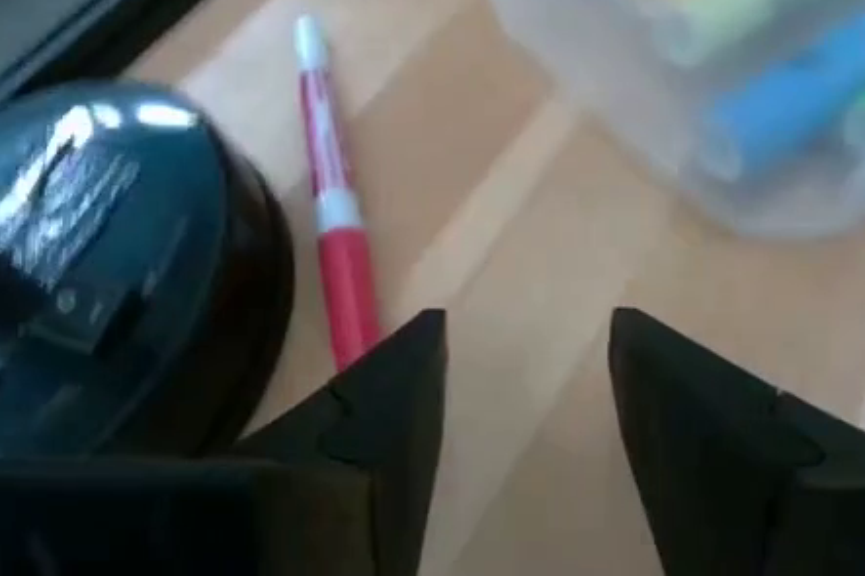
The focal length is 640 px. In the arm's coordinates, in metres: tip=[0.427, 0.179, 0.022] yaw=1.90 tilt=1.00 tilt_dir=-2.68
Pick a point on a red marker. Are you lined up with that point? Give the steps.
Red marker: at (332, 215)
Where the gripper would land if lowered straight down: (532, 395)
Gap right in the picture ≈ -0.044 m
Gap up in the picture ≈ 0.046 m
Picture right, in the arm's axes = (cos(yaw), sin(yaw)) = (cos(1.90), sin(1.90)) = (-0.323, 0.946)
Picture up, in the arm's axes = (-sin(yaw), cos(yaw)) = (-0.946, -0.323)
Move = gap right · picture right + gap up · picture up = -0.044 · (-0.323, 0.946) + 0.046 · (-0.946, -0.323) = (-0.029, -0.056) m
New position = tip + move = (0.427, 0.179) + (-0.029, -0.056) = (0.398, 0.123) m
Distance to move = √((-0.029)² + (-0.056)²) = 0.063 m
Lined up (within 0.02 m)? 0.063 ≥ 0.02, so no
